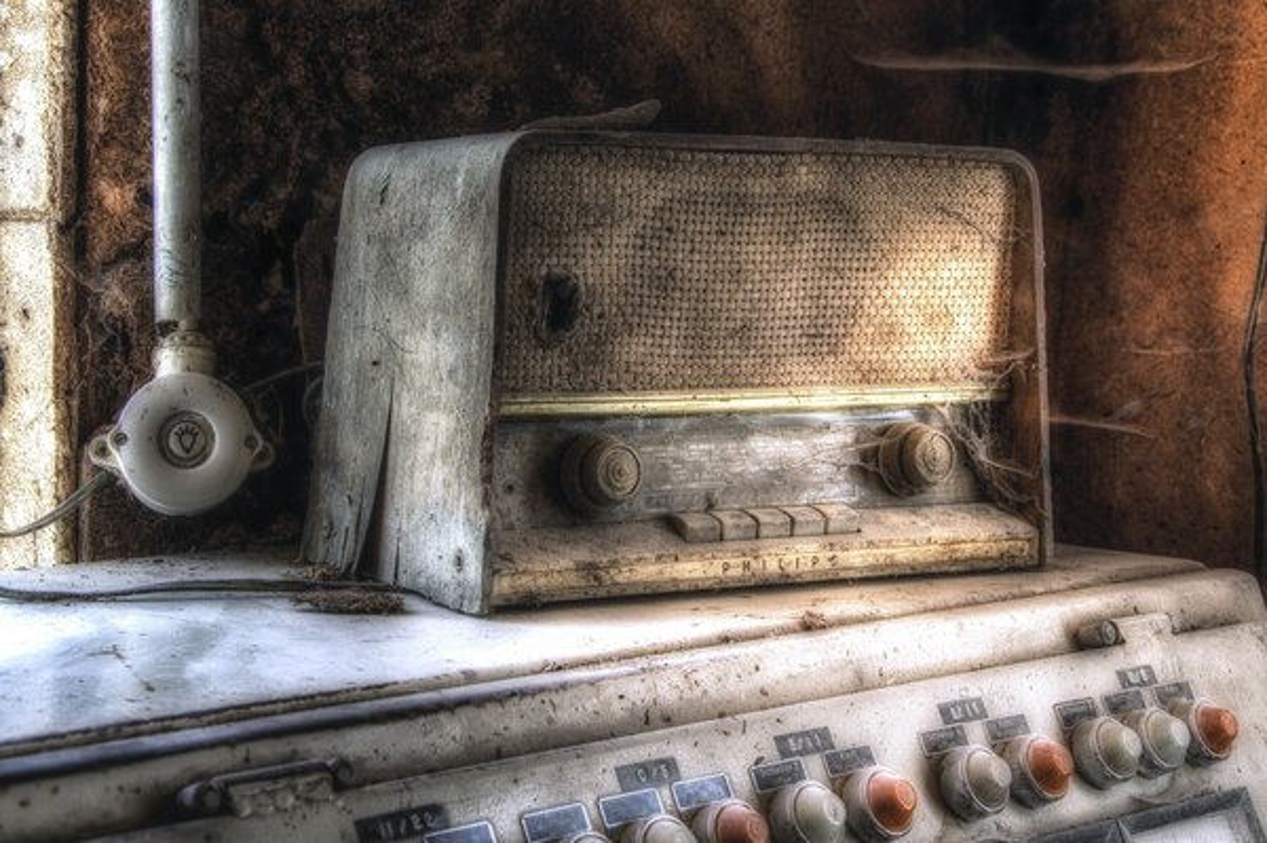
The distance between the lens and the radio grille cloth is 112.8 cm.
In camera coordinates, the old radio has a depth of 112.0 cm.
In the comparison between pixel <904, 315> and the control panel button at <974, 782>, the closer to the camera is the control panel button at <974, 782>.
As the crow flies, the old radio at <678, 366> to the radio tuning knob at <915, 457> is 13.9 cm.
The distance separating the radio dial at <600, 474> and the radio grille cloth at <759, 269> is roughly 13.9 cm.
The radio dial at <600, 474> appears at a camera distance of 107.8 cm.
Pixel <729, 356> lies at roughly 113.2 cm from the camera.
